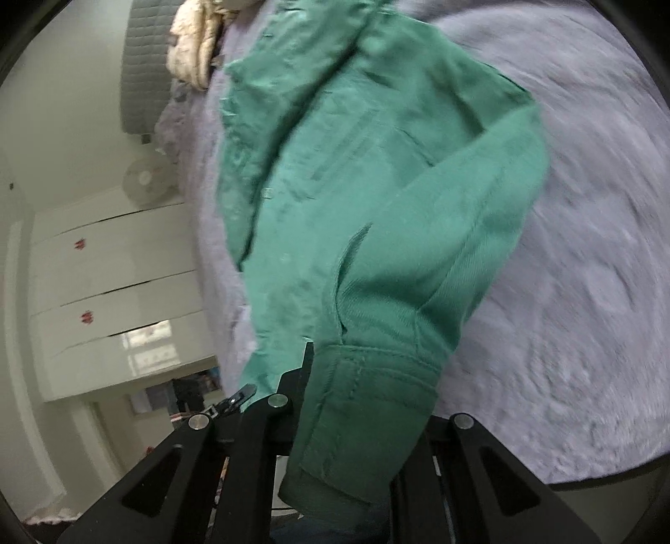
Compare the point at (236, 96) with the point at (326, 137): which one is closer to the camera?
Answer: point at (326, 137)
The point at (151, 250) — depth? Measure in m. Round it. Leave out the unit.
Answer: 1.82
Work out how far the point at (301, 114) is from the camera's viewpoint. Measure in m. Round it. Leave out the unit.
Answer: 0.23
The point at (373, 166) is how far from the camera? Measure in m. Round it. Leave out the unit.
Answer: 0.17
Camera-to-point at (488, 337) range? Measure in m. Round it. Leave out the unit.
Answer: 0.12
